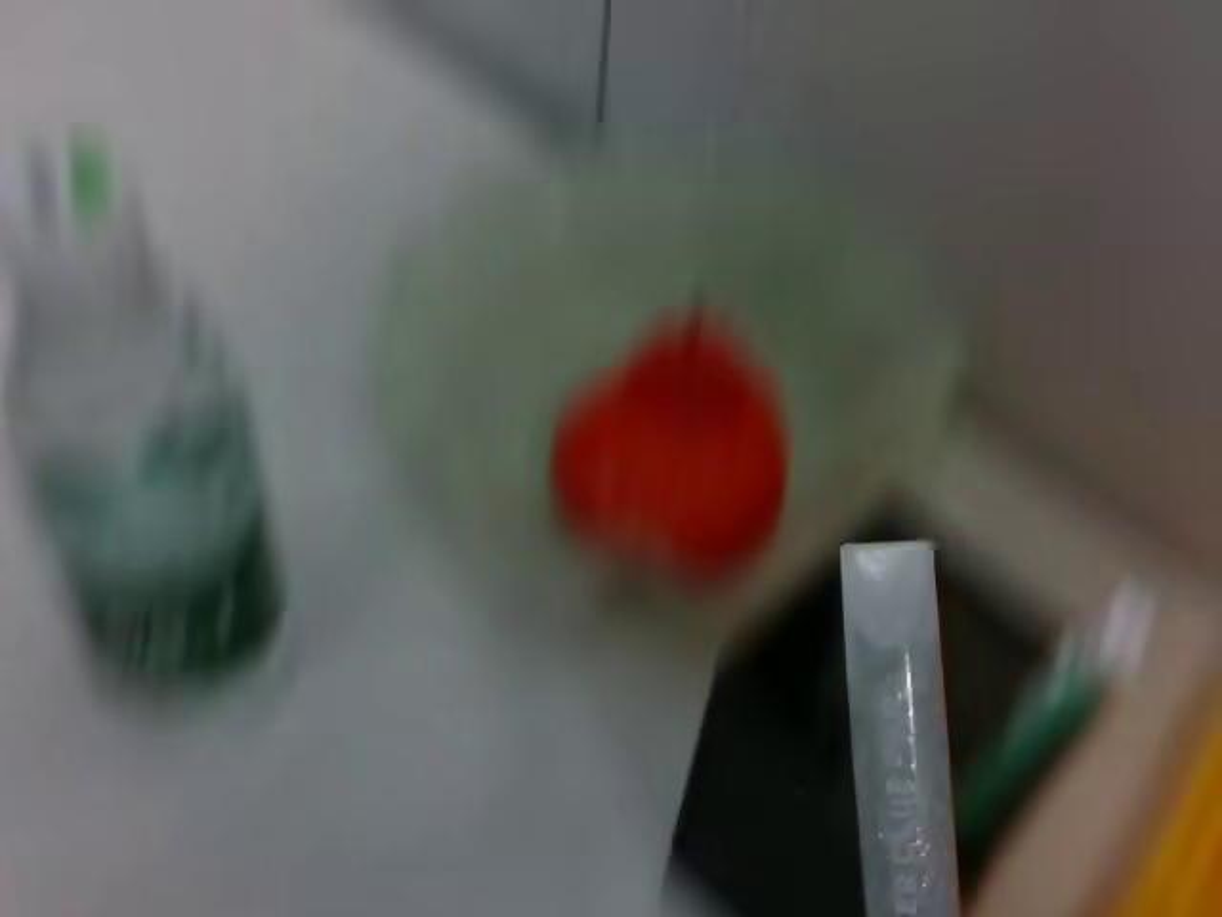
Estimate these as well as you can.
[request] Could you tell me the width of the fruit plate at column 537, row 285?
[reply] 222 mm
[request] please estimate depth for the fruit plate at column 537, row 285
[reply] 481 mm
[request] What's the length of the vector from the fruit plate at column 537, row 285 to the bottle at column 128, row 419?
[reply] 222 mm
